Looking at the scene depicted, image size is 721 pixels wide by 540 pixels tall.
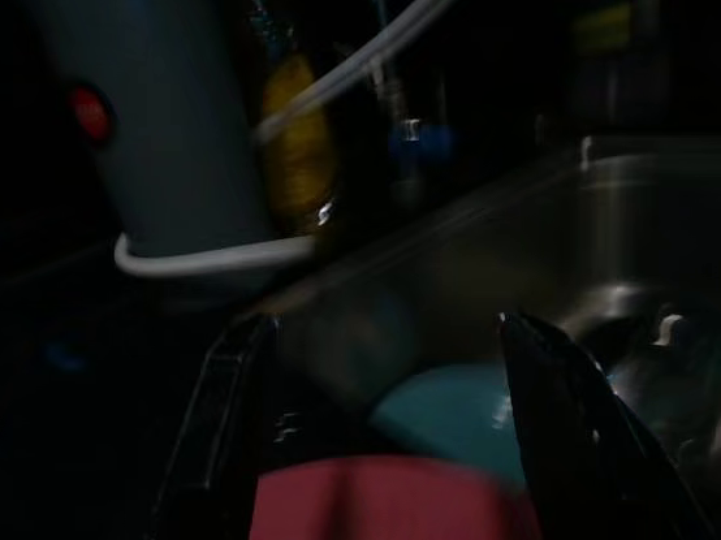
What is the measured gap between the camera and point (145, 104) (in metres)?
0.339

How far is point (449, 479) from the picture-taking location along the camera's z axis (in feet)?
0.622

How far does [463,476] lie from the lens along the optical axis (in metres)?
0.189

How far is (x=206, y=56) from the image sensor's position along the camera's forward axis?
35.4cm

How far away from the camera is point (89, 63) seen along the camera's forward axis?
329 mm

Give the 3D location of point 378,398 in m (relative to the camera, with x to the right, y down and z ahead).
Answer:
(0.016, 0.120, 0.492)

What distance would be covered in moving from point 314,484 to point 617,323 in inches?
19.41

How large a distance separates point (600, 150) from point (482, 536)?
1.877 feet

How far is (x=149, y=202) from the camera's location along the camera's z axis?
36.8 cm

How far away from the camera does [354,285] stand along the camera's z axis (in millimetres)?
465

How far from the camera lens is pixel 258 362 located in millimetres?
88

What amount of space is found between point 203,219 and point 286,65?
6.83 inches

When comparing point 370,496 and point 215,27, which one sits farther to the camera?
point 215,27

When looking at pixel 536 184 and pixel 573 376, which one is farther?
pixel 536 184

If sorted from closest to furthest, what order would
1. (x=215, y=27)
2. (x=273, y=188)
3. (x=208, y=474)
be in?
(x=208, y=474)
(x=215, y=27)
(x=273, y=188)

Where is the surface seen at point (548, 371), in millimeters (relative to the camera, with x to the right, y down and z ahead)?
(31, 17, 87)

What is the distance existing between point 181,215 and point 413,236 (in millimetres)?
219

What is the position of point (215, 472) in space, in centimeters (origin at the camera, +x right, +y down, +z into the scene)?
(-1.9, 2.6, 6.7)

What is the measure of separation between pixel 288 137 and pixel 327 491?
341mm

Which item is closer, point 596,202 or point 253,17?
point 253,17

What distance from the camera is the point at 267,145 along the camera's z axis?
1.522 ft

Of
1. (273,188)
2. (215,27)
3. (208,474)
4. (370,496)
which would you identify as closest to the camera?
(208,474)

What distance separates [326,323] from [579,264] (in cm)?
34.9
